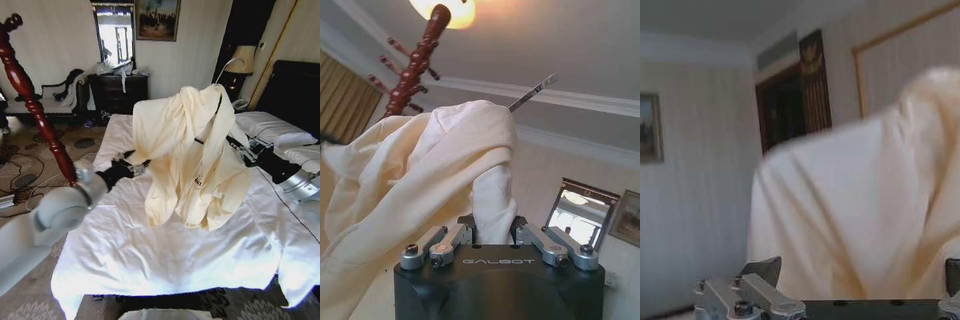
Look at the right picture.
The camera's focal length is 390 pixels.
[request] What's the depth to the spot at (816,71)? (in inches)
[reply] 125.7
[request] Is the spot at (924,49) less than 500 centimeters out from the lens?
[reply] Yes.
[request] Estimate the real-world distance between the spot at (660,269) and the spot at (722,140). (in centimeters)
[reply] 130.3
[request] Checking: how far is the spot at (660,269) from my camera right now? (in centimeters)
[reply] 345.4
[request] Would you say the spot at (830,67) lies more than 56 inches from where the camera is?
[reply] Yes.
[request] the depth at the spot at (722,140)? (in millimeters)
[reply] 3889
